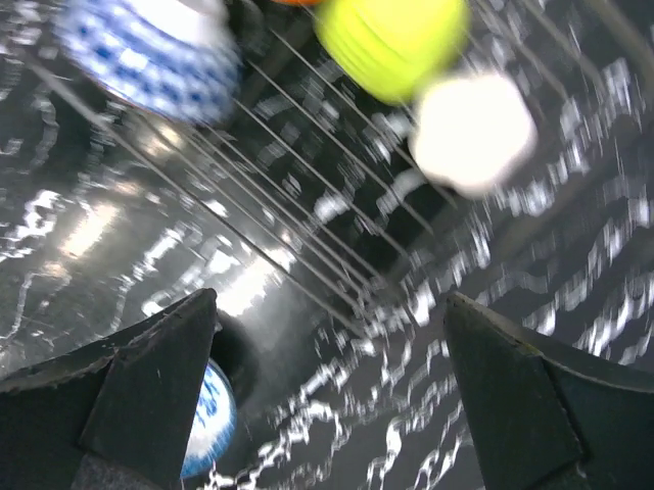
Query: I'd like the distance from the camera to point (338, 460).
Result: 0.399 m
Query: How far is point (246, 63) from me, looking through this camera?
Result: 0.339 m
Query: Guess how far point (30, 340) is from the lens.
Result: 0.364 m
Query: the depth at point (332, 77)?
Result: 0.344 m
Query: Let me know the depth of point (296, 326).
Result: 0.375 m
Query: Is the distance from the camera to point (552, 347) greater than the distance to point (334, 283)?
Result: No
